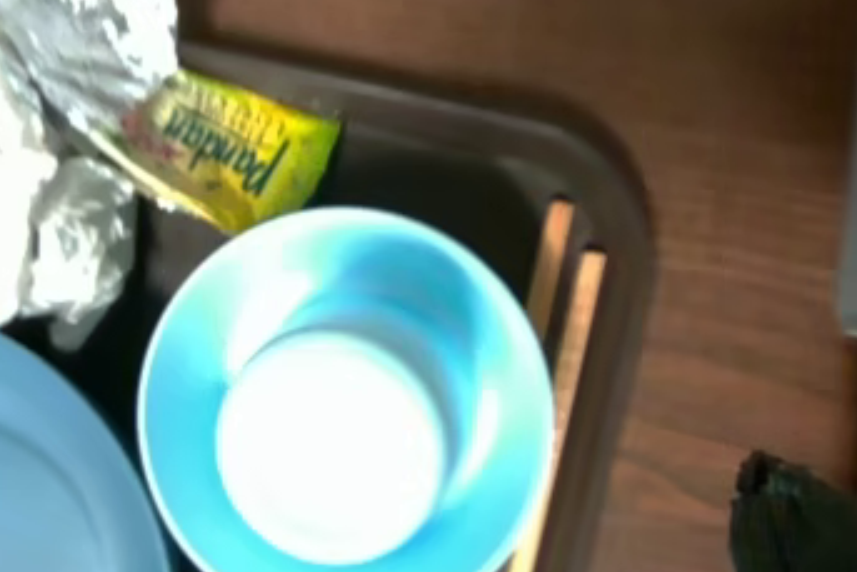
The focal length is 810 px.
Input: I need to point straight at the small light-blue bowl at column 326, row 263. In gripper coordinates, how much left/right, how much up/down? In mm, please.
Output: It's 2 millimetres right and 41 millimetres down in the gripper's frame.
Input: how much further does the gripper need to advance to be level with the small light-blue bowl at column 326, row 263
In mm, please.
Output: Around 153 millimetres to go.
